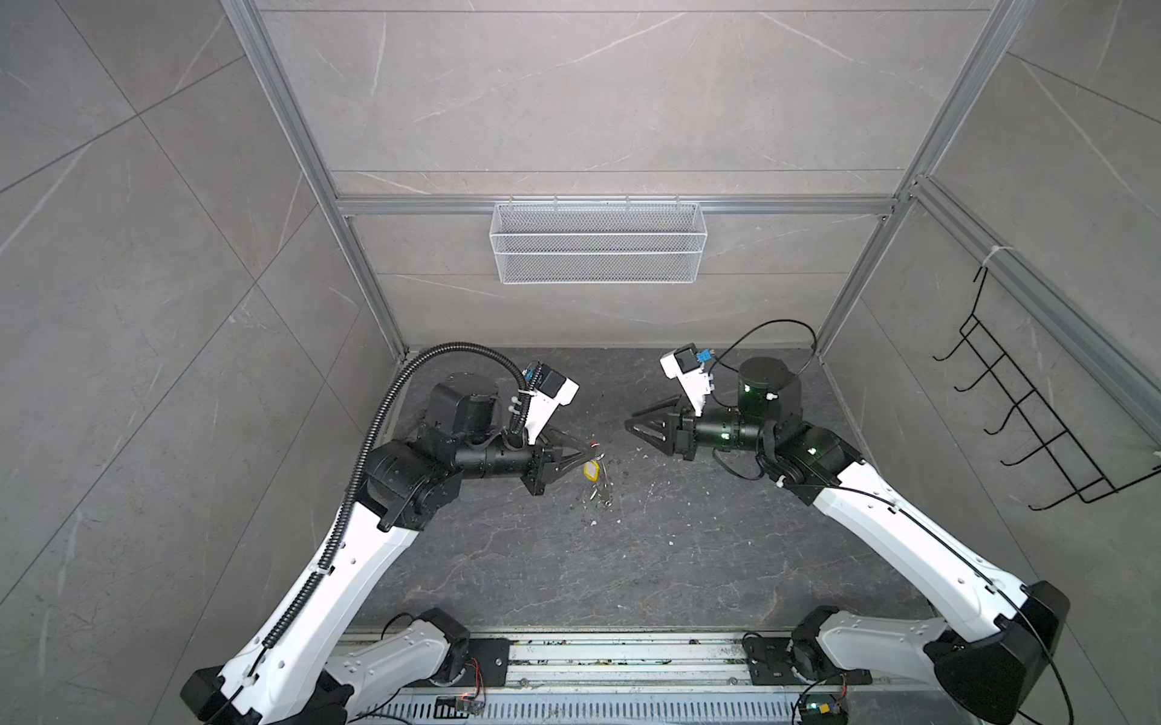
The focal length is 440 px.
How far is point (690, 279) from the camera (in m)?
0.97
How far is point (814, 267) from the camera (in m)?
1.08
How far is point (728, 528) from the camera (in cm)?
90.5
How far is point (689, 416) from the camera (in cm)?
56.6
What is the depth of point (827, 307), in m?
1.17
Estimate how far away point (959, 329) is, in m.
0.81
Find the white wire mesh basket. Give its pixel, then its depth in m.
(625, 248), 0.900 m
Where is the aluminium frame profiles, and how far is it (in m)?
(922, 191), 0.873 m
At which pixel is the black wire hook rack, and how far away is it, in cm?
(1051, 434), 66.1 cm
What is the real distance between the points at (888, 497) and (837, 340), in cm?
86.7
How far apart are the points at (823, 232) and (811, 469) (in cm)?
72.8
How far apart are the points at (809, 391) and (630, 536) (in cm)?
62.0
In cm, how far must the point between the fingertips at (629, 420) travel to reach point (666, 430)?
6.8
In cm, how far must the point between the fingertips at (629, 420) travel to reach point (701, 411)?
10.9
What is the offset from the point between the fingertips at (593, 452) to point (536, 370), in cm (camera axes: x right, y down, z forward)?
-6.7, -10.8, -8.8
